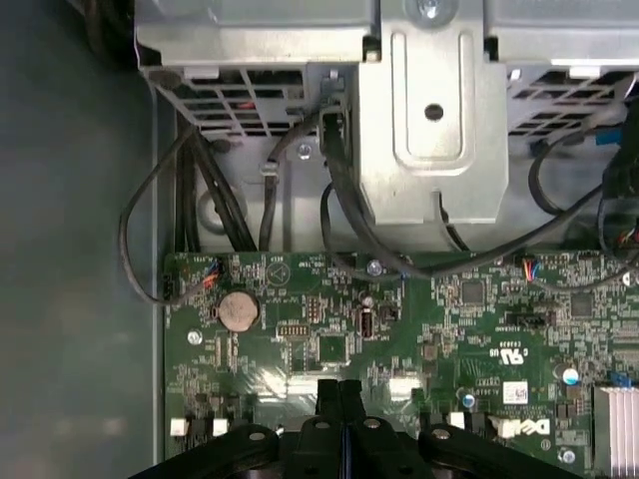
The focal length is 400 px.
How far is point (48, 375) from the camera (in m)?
0.118
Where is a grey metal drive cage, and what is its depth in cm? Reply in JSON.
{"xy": [429, 120], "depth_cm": 12.7}
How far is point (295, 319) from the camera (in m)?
0.207
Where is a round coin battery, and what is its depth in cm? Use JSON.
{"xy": [238, 310], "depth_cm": 20.1}
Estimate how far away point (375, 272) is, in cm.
20.7
